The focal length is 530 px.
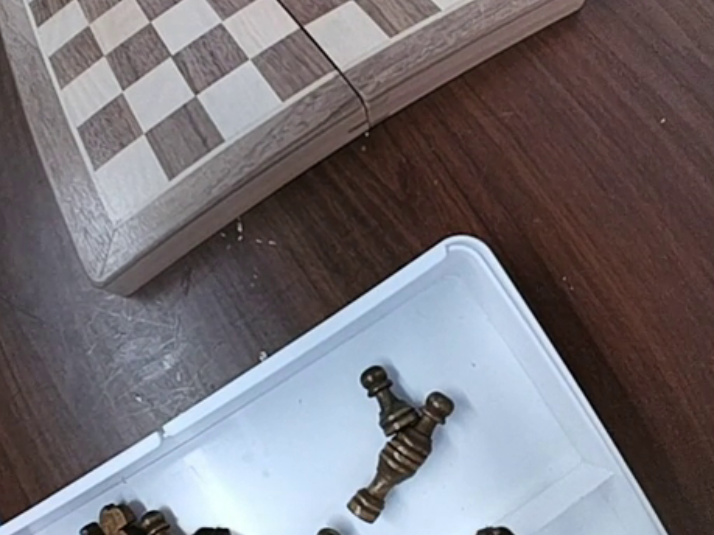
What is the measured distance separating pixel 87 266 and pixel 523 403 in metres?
0.196

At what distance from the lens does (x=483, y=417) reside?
204 millimetres

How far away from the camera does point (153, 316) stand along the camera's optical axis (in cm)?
23.2

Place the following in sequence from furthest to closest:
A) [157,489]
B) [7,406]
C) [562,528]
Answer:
1. [7,406]
2. [157,489]
3. [562,528]

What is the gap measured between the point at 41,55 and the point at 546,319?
29.9cm

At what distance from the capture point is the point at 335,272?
228 millimetres

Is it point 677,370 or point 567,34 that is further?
point 567,34

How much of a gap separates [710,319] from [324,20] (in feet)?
0.739

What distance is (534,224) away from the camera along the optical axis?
22.3 cm

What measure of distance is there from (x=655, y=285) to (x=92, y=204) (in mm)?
258

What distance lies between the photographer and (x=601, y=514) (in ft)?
0.619

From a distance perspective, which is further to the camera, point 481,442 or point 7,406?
point 7,406

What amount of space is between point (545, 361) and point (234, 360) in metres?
0.129

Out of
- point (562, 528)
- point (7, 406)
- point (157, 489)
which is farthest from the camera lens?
point (7, 406)

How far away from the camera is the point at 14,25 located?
0.258 meters

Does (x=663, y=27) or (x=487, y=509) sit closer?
(x=487, y=509)

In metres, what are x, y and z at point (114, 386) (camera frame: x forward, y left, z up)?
(0.227, 0.114, -0.056)

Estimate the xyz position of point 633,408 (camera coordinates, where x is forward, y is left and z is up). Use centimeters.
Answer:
(20.1, -12.0, -6.0)

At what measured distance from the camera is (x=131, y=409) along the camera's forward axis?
8.79 inches

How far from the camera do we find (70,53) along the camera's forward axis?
0.802ft

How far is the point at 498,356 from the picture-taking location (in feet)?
0.685

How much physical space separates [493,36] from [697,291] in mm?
151

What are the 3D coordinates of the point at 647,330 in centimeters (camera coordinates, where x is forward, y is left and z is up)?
(20.7, -12.8, -2.7)
